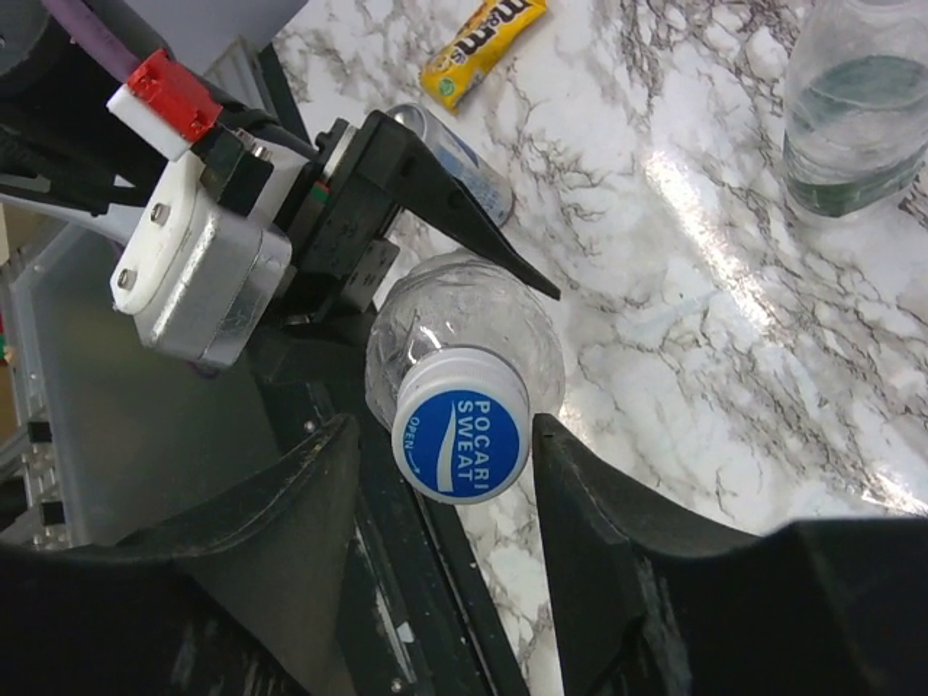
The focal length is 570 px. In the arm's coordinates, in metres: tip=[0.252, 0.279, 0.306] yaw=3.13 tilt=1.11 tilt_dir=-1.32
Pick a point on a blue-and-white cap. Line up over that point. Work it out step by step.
Blue-and-white cap: pixel (461, 427)
Where the gripper would land: (444, 426)
Gap right in the picture: about 0.016 m
Gap up in the picture: about -0.001 m
Picture right, in the arm's axes = (cos(yaw), sin(yaw)) = (cos(3.13), sin(3.13)) = (-1.000, 0.012)
Picture up, in the arm's axes = (-sin(yaw), cos(yaw)) = (-0.012, -1.000)
Move = gap right * picture right + gap up * picture up = 0.016 * (-1.000, 0.012) + (-0.001) * (-0.012, -1.000) = (-0.016, 0.001) m
Target = tip + move = (0.252, 0.279) + (-0.016, 0.001) = (0.236, 0.280) m
Length of the move = sqrt((-0.016)^2 + 0.001^2) = 0.016 m
Lined up already (within 0.02 m)? 0.016 < 0.02, so yes
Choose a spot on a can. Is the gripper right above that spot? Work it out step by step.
Can: pixel (466, 166)
Where the gripper would land: (444, 426)
Gap right in the picture: about -0.099 m, ignoring height (the point only appears right of the landing spot because of the viewpoint)
Gap up in the picture: about 0.193 m
Picture right, in the arm's axes = (cos(yaw), sin(yaw)) = (cos(3.13), sin(3.13)) = (-1.000, 0.012)
Picture up, in the arm's axes = (-sin(yaw), cos(yaw)) = (-0.012, -1.000)
Move = gap right * picture right + gap up * picture up = -0.099 * (-1.000, 0.012) + 0.193 * (-0.012, -1.000) = (0.097, -0.194) m
Target = tip + move = (0.252, 0.279) + (0.097, -0.194) = (0.349, 0.085) m
Length of the move = sqrt(0.097^2 + (-0.194)^2) = 0.217 m
Lined up (within 0.02 m)? 0.217 >= 0.02, so no
